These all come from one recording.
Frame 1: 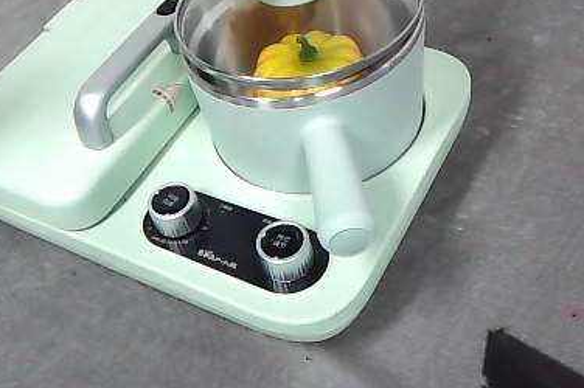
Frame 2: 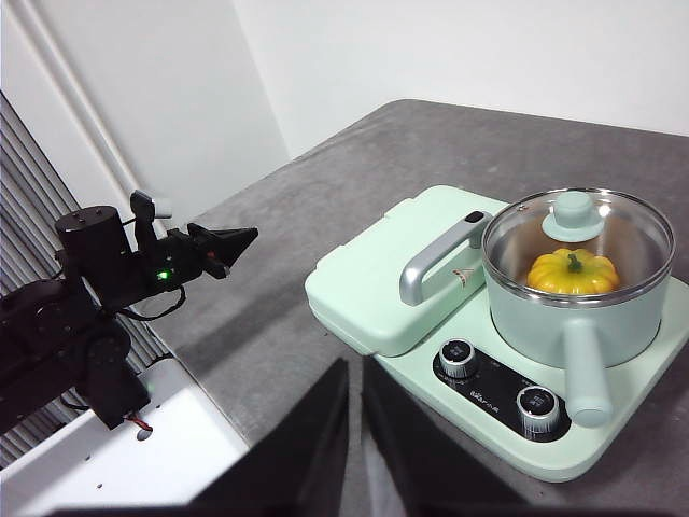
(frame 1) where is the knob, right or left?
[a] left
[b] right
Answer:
[a] left
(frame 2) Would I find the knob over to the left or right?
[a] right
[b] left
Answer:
[a] right
